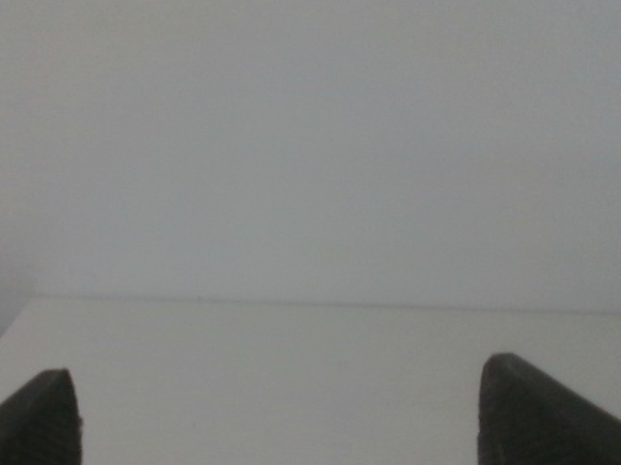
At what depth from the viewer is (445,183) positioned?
0.642 m

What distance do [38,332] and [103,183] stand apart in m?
0.149

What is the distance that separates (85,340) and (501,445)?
0.518 meters

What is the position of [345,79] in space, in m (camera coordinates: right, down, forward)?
(0.031, -0.139, 0.602)

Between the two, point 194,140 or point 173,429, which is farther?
point 194,140

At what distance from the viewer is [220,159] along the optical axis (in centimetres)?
61.6

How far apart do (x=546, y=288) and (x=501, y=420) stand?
61.3cm

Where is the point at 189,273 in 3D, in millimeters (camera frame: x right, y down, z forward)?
(-120, 41, 650)

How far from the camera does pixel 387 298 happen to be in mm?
676

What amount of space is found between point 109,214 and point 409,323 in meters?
0.309

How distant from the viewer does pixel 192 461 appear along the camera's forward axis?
0.425 m

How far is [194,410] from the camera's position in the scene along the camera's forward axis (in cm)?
48.0

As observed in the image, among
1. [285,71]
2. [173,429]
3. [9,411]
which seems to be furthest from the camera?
[285,71]

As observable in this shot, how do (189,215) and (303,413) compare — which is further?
(189,215)

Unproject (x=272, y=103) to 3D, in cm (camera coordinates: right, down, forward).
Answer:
(-3.5, -11.8, 60.3)

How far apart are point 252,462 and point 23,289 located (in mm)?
341

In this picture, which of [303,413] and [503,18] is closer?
[303,413]

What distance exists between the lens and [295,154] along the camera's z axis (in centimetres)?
62.0

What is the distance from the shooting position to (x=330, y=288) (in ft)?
2.190

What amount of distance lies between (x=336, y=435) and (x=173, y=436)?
4.49 inches

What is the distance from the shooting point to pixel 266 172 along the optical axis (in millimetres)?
624

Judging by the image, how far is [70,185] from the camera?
2.009ft

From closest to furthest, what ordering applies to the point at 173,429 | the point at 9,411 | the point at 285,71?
the point at 9,411 < the point at 173,429 < the point at 285,71
